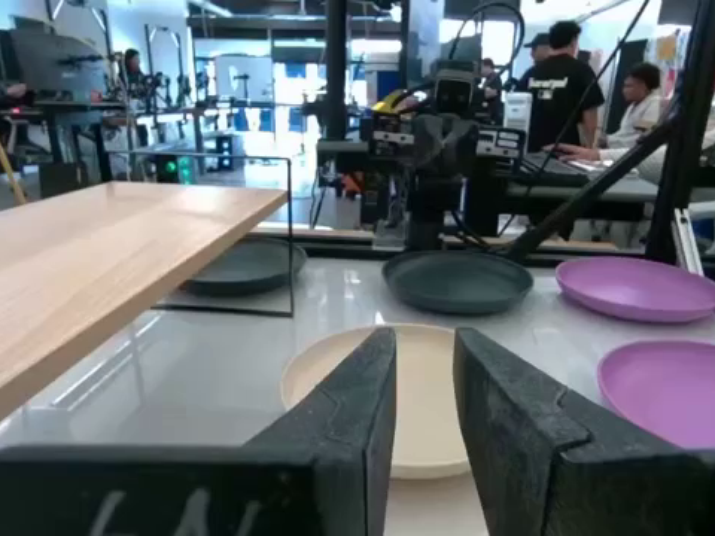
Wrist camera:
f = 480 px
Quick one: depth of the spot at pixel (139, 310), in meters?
0.242 meters.
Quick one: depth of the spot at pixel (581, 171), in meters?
1.097 meters.
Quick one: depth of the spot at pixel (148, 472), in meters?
0.035 meters.
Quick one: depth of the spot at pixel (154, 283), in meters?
0.254 meters.
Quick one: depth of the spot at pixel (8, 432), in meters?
0.364 meters.
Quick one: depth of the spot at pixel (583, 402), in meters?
0.067 meters.
